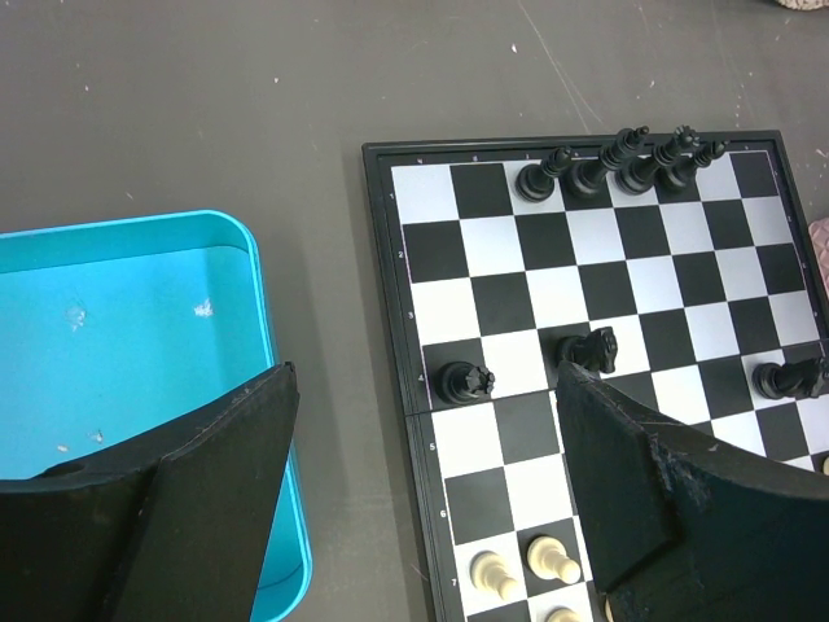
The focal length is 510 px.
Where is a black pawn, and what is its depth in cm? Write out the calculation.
Pixel: (536, 178)
Edge pixels: (526, 198), (557, 147)
Apparent span = √((557 - 526)² + (198 - 147)²) = 60 px
Actual span ≈ 3.6 cm
Distance from the camera = focal length · actual span / apparent span = 510 · 3.6 / 60 = 30.6 cm
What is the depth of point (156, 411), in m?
0.26
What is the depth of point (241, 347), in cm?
27.7
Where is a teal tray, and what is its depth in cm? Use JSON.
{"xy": [134, 323], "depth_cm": 26.6}
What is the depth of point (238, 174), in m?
0.30
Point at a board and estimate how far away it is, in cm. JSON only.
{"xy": [701, 275], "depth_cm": 33.4}
